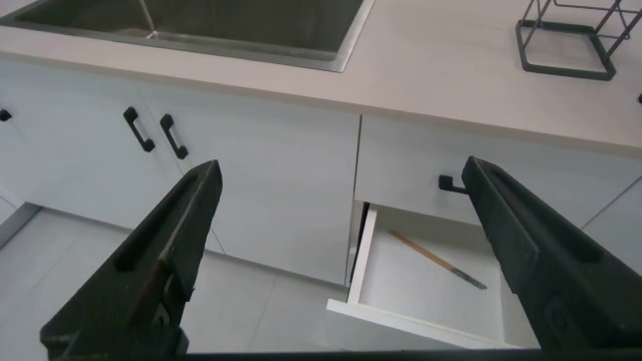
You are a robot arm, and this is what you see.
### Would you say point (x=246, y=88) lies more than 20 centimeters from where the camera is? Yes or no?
Yes.

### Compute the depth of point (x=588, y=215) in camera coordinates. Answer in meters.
0.454 meters.

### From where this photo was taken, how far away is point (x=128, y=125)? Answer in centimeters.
58.0 centimeters.

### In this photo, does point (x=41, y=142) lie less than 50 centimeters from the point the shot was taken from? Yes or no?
No.

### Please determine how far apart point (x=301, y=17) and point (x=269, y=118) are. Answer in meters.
0.385 meters.

